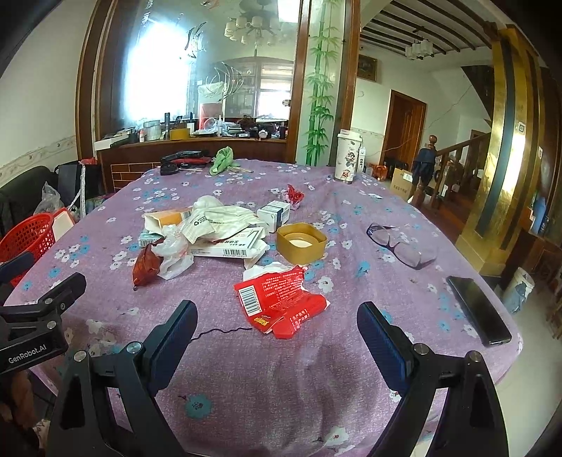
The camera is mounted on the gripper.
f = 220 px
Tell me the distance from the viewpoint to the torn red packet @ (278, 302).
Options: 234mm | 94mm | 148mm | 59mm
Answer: 234mm
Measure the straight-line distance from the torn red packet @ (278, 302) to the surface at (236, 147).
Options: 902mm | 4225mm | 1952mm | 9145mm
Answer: 902mm
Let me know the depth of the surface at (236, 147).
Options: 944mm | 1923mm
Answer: 944mm
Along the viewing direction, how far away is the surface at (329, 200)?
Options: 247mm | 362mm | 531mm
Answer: 531mm
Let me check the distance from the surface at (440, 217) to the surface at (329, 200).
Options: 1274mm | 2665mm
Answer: 2665mm
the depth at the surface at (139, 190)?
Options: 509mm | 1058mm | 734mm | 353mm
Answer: 509mm
